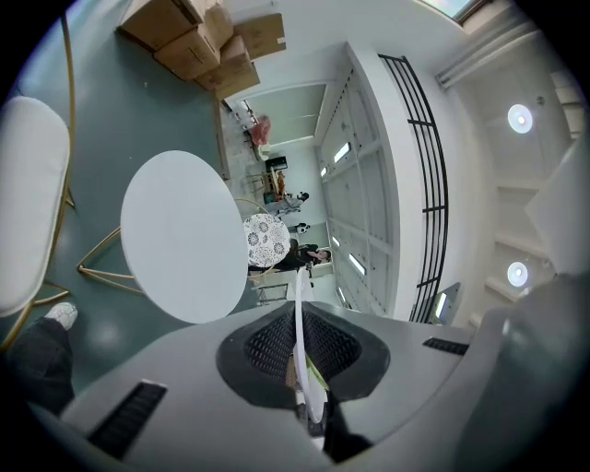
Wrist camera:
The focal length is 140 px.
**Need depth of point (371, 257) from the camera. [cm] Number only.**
330.8

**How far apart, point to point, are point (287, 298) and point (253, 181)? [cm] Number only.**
319.2

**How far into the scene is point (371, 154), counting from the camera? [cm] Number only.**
230.9

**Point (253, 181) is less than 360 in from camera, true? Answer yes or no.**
yes

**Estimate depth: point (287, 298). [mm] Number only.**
2081

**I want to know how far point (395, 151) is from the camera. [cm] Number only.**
148.0

